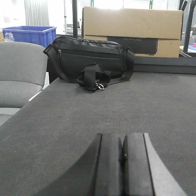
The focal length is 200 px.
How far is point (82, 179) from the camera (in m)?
0.072
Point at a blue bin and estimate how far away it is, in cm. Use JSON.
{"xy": [28, 35], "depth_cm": 147.1}
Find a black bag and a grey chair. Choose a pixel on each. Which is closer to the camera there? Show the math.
Black bag: pixel (88, 61), depth: about 79.2 cm
Grey chair: pixel (15, 70), depth: about 120.3 cm
Compare the depths: 79.2 < 120.3
Answer: black bag
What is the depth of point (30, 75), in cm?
119.0
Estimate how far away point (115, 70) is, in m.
0.826
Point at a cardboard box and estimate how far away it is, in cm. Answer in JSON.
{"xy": [132, 28], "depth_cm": 91.7}
